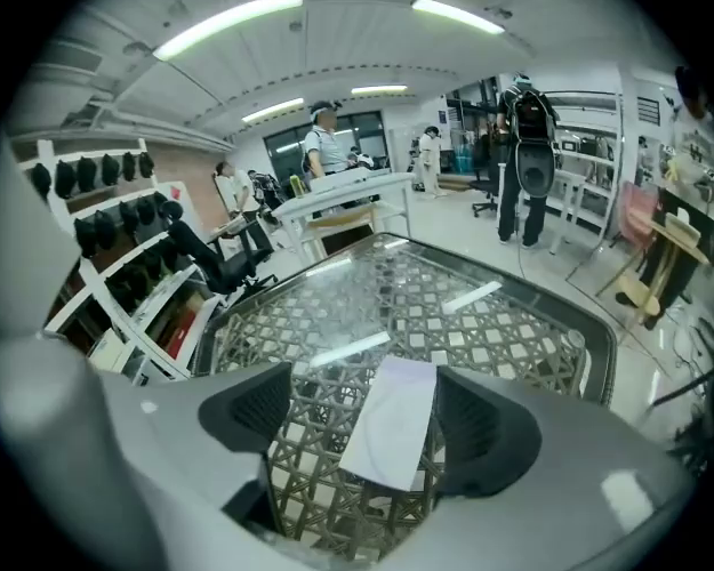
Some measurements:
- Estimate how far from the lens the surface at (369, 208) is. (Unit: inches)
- Around 35.3 inches.
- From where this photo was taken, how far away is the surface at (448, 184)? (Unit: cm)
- Around 344.8 centimetres.
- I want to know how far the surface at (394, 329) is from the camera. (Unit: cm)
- Around 26.2 centimetres.
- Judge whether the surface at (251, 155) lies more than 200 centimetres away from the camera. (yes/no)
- Yes.
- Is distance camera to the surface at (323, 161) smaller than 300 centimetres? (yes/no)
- Yes.
